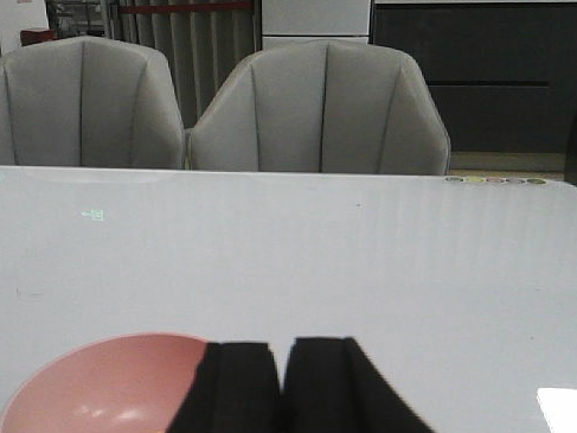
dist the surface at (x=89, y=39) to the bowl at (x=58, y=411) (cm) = 104.1
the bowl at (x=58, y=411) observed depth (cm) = 34.4
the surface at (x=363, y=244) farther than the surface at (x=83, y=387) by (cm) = 29.2
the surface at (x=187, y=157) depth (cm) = 109.4
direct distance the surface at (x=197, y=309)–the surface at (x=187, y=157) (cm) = 61.7
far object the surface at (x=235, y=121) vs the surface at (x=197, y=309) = surface at (x=235, y=121)
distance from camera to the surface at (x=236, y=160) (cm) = 112.8
